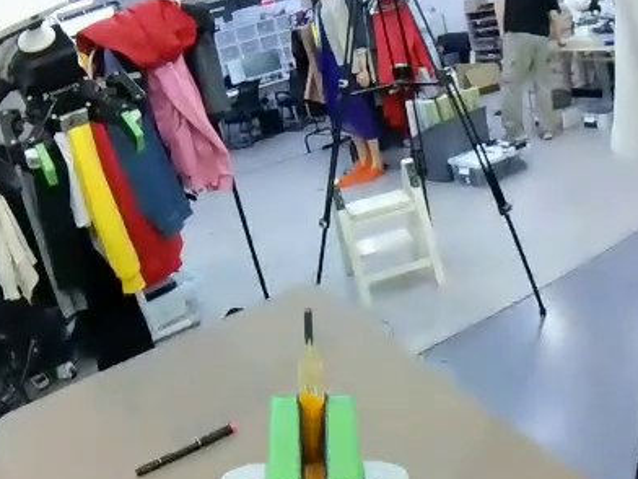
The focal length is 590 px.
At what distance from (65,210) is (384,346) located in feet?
4.616

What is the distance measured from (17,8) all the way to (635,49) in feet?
2.041

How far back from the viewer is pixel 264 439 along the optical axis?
2.181ft

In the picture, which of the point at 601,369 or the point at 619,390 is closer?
the point at 619,390

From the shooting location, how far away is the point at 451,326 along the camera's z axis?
2504mm

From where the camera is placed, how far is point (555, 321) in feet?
7.659

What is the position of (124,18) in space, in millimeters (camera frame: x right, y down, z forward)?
(-607, -702, 1717)

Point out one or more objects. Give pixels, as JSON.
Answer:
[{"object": "yellow pencil", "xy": [311, 373]}]

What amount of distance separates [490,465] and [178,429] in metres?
0.396

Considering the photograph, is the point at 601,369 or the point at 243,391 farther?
the point at 601,369

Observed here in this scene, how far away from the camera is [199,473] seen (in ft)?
2.063

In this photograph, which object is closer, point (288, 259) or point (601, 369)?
point (601, 369)

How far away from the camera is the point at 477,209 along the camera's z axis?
366.7cm

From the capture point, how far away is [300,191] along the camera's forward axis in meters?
4.997

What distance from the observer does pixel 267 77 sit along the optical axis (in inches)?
233.23

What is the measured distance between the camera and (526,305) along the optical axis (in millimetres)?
2506

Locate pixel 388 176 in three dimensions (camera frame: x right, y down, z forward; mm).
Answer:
(574, -522, 4891)

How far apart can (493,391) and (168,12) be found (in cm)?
172.5
